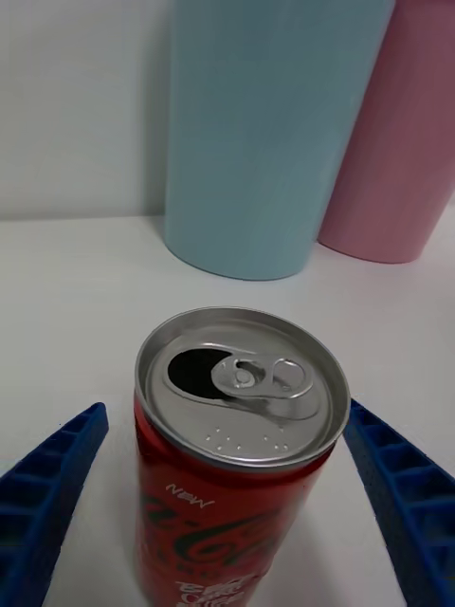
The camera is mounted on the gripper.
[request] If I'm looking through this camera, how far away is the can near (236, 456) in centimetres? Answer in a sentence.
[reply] From the lens, the can near (236, 456) is about 7.5 cm away.
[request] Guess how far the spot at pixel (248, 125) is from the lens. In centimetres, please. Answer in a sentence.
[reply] From the lens, the spot at pixel (248, 125) is about 25.3 cm away.
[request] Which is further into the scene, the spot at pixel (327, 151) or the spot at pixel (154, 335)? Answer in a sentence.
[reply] Depth comparison of the spot at pixel (327, 151) and the spot at pixel (154, 335): the farther is the spot at pixel (327, 151).
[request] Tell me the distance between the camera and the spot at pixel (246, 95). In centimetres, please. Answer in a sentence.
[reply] By my estimate, the spot at pixel (246, 95) is 24.2 cm from the camera.
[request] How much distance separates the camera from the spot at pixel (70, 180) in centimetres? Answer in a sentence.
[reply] The z-distance from the camera to the spot at pixel (70, 180) is 36.0 cm.
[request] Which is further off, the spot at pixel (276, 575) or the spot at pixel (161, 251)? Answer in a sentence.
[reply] Comparing how far the spot at pixel (276, 575) and the spot at pixel (161, 251) are from the camera, the farther is the spot at pixel (161, 251).
